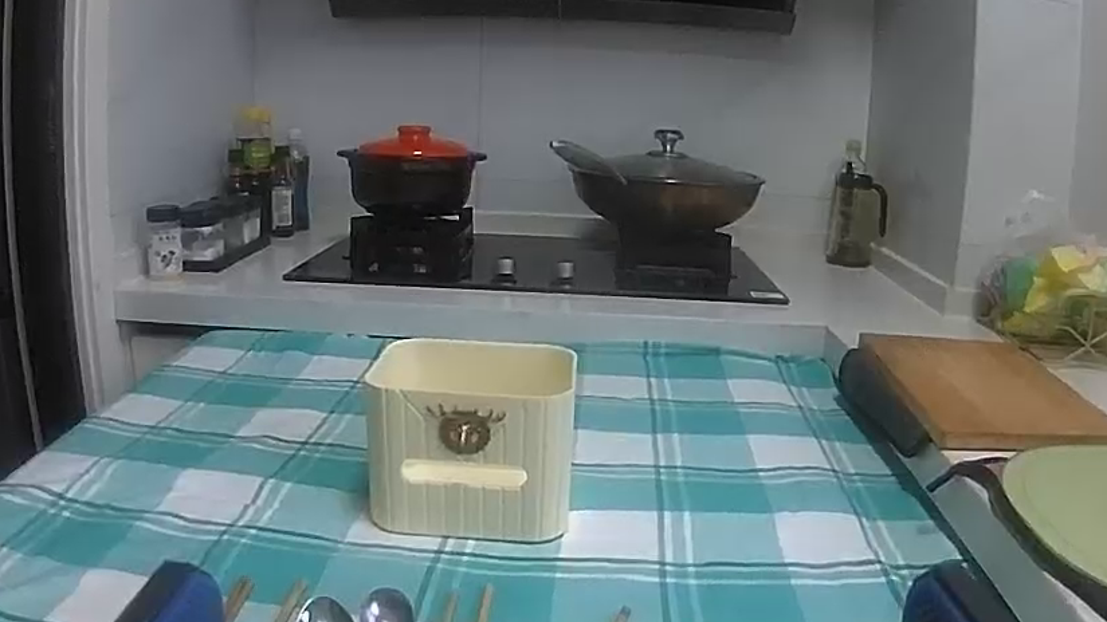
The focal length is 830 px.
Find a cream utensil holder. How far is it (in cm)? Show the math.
Position in the image: (466, 421)
Edges: (367, 434), (571, 445)
Apparent span = √((571 − 367)² + (445 − 434)²) = 204 px
True span ≈ 15.6 cm
Depth = focal length × true span / apparent span = 830 × 15.6 / 204 = 63.5 cm
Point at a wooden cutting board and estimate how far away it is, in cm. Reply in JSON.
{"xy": [973, 390], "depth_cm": 77.0}
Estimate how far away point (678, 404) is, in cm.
93.9
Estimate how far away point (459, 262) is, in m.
1.339
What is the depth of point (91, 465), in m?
0.687
